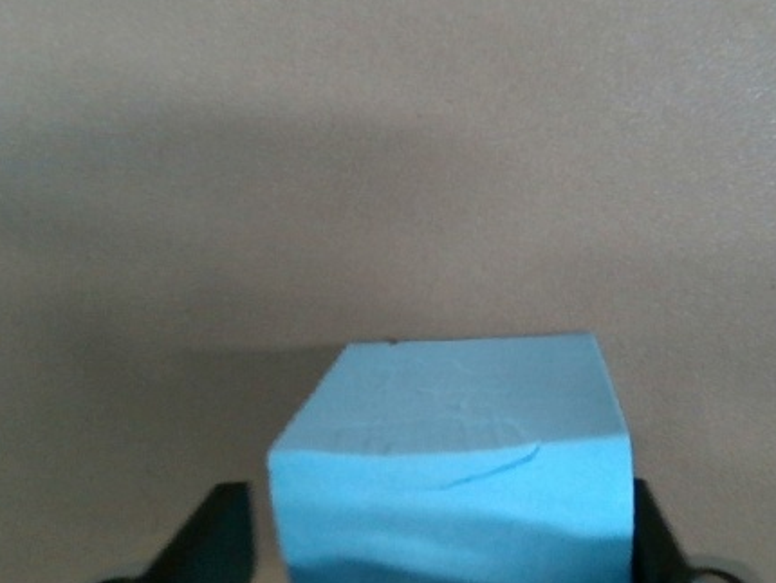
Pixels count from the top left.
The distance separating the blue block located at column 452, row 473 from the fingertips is 5.2 centimeters.
